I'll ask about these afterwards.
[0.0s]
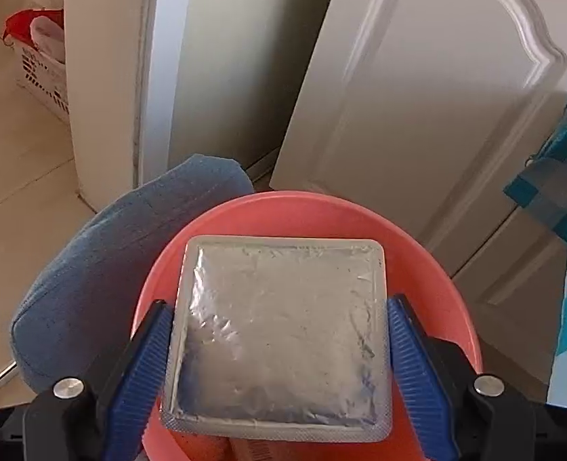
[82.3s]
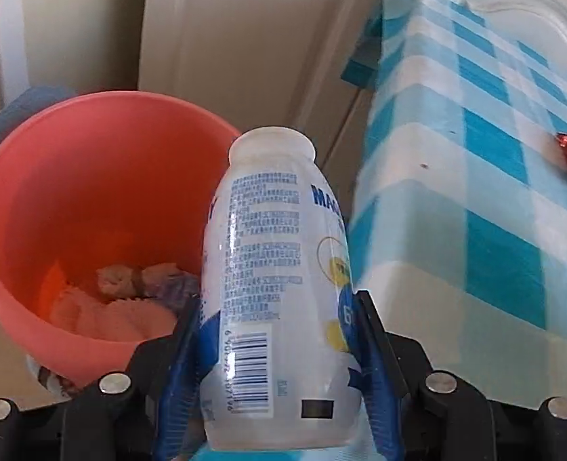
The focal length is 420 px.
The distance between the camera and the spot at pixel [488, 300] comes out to seventeen centimetres.
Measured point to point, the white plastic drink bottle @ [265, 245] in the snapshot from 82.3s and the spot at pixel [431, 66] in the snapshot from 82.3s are twenty-eight centimetres apart.
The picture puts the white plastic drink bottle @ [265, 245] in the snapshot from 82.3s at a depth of ten centimetres.
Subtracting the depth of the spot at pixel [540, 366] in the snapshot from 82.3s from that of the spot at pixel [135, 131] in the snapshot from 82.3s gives seventeen centimetres.
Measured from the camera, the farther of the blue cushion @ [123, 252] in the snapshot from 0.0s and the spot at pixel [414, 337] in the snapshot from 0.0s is the blue cushion @ [123, 252] in the snapshot from 0.0s.
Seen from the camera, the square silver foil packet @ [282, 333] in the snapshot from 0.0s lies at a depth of twelve centimetres.
